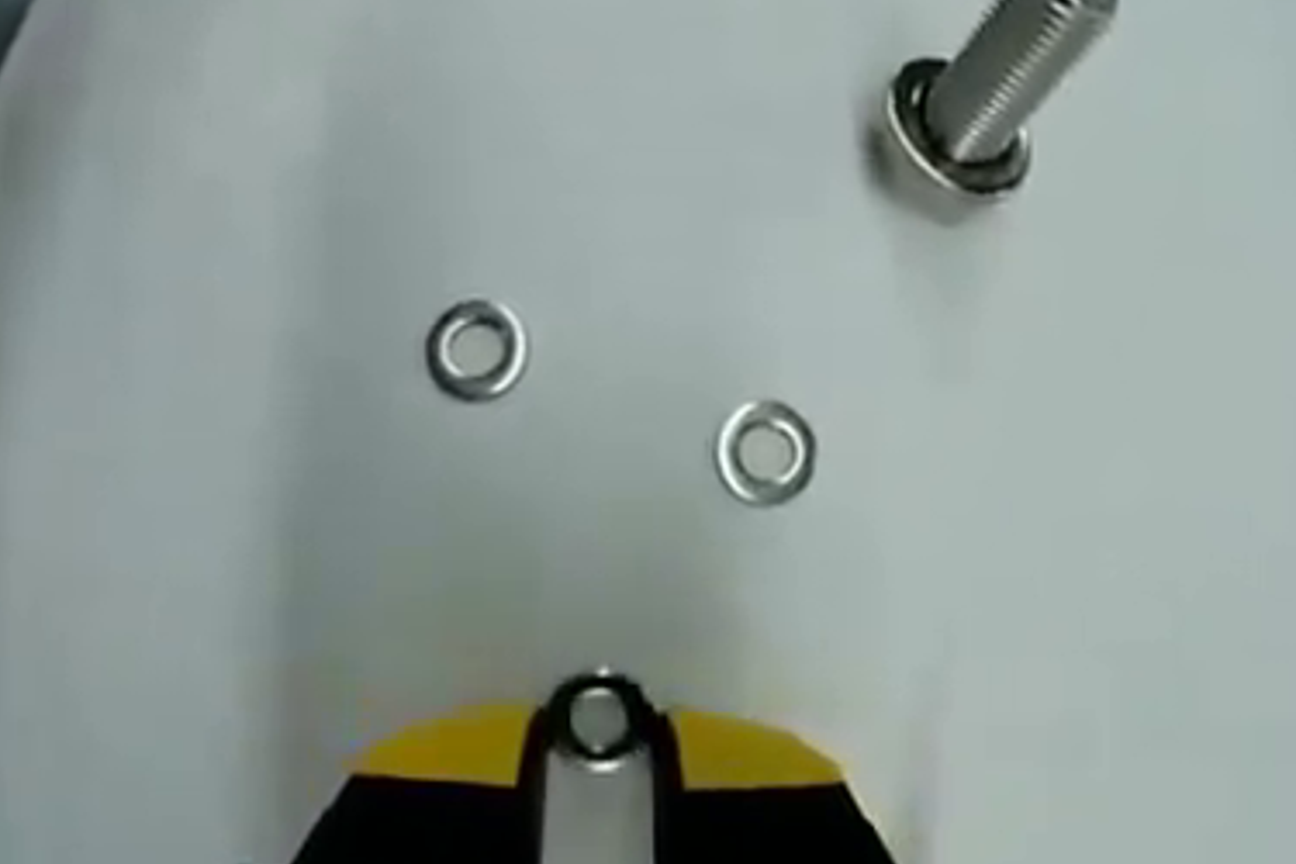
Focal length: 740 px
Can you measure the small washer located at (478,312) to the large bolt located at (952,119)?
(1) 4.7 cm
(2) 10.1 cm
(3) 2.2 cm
2

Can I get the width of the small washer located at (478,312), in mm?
19 mm.

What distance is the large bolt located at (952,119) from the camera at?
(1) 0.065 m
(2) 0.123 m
2

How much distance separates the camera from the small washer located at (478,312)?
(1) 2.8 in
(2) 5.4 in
2

